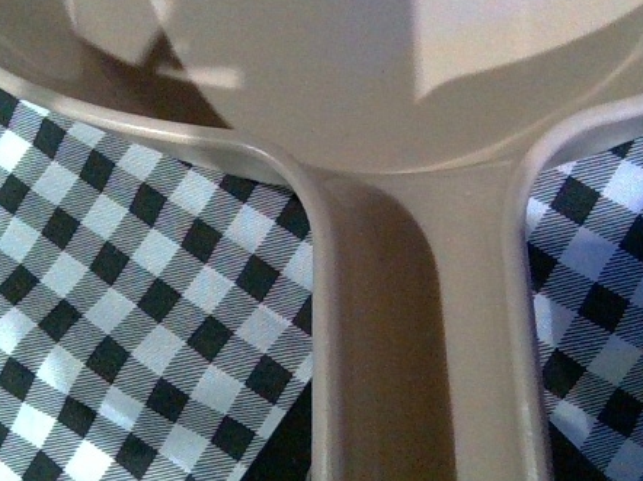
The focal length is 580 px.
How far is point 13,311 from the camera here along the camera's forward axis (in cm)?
17.1

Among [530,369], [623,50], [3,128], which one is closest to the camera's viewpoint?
[530,369]

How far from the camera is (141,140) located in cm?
9.3

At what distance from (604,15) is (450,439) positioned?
0.394 feet

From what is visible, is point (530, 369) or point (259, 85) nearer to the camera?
point (530, 369)

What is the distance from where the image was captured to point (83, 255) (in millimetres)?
172

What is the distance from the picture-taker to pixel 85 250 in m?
0.172

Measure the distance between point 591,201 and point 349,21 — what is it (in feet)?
0.260

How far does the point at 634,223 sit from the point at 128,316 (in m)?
0.138

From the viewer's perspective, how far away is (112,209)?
0.567 feet

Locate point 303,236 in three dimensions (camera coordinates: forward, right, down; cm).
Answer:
(16.0, -0.5, -0.1)

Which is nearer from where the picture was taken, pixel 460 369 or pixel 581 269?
pixel 460 369

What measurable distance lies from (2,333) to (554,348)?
6.01 inches

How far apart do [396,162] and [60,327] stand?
0.344 ft

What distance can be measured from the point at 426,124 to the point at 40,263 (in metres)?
0.119

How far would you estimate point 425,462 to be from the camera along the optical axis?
2.99 inches

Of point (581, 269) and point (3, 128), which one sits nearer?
point (581, 269)

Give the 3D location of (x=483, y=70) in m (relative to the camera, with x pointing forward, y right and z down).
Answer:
(0.147, 0.042, -0.044)

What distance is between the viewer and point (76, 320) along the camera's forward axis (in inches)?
6.58

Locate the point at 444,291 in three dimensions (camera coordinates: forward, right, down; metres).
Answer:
(0.083, 0.018, 0.007)

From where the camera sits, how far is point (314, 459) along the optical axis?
0.071 meters

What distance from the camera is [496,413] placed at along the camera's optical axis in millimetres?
73

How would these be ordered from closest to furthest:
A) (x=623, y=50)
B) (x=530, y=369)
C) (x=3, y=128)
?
(x=530, y=369)
(x=623, y=50)
(x=3, y=128)
